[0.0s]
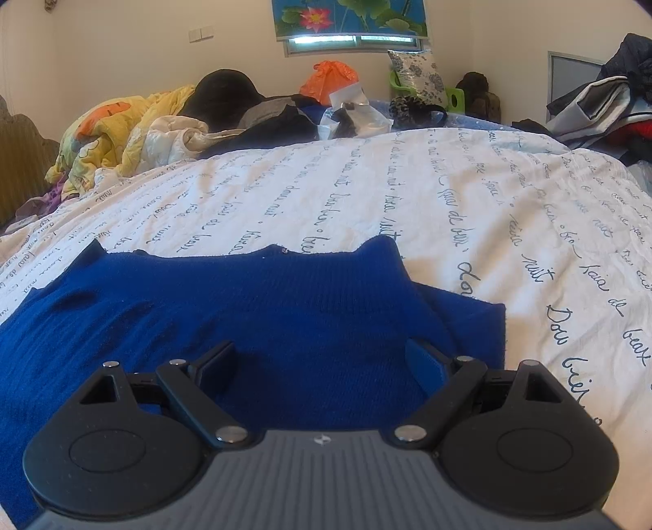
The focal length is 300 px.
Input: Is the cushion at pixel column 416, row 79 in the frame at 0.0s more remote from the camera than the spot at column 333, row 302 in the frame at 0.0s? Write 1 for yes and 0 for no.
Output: 1
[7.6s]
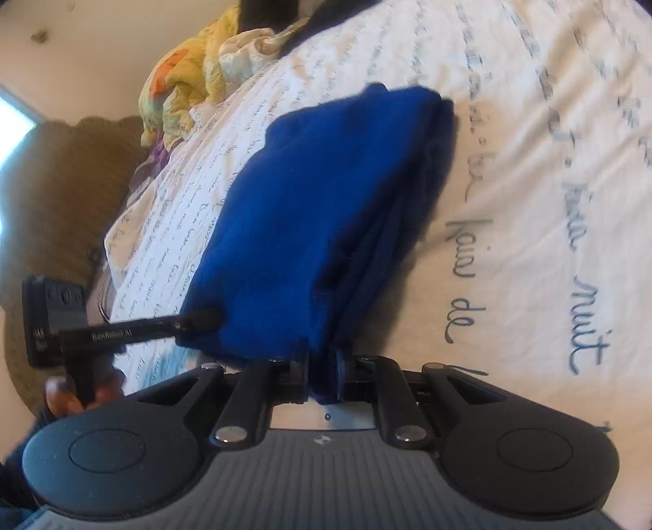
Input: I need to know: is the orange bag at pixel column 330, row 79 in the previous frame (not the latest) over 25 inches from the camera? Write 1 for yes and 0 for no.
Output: 1
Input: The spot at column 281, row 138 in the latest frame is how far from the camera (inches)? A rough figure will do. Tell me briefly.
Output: 12 inches from the camera.
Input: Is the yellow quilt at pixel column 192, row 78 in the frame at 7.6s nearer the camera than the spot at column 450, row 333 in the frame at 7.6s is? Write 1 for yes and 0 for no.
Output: 0
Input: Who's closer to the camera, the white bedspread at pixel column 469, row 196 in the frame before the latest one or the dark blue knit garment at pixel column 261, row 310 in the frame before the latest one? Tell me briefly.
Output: The dark blue knit garment is nearer.
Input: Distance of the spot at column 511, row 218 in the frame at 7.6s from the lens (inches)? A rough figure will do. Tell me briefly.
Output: 6 inches from the camera.
